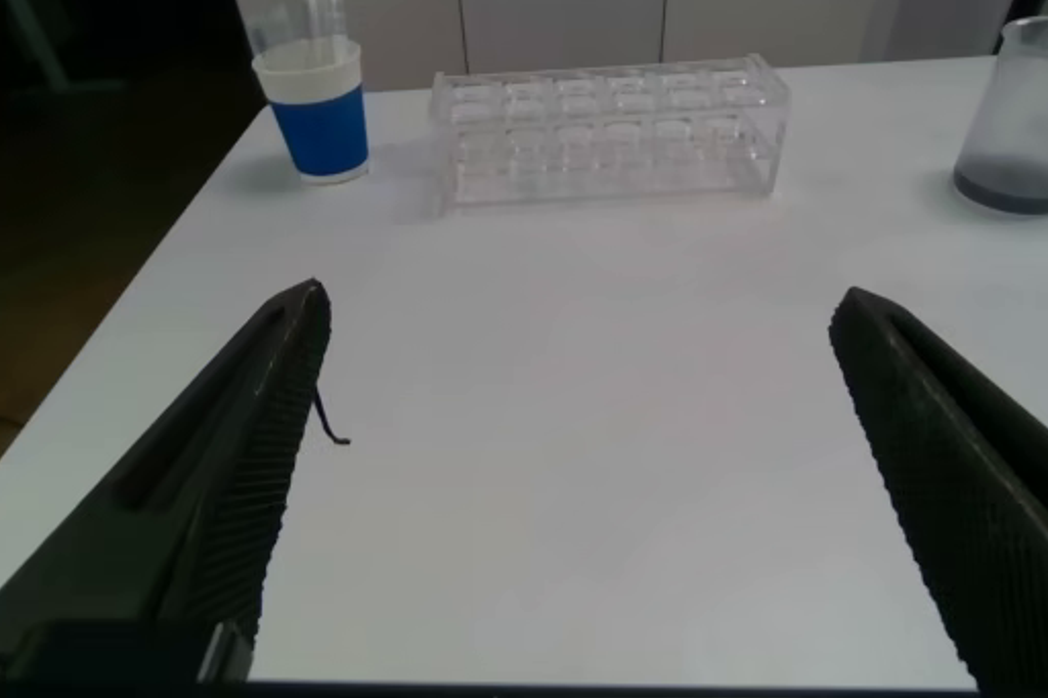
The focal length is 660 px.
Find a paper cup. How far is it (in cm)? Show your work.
Position in the image: (310, 68)
Edge pixels: (304, 39), (316, 182)
Apparent size = √((316 - 304)² + (182 - 39)²) = 144 px
True size ≈ 10.4 cm
Depth = focal length × true size / apparent size = 660 × 10.4 / 144 = 47.7 cm
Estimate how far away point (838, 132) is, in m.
0.537
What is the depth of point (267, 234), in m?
0.467
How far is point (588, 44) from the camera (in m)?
1.331
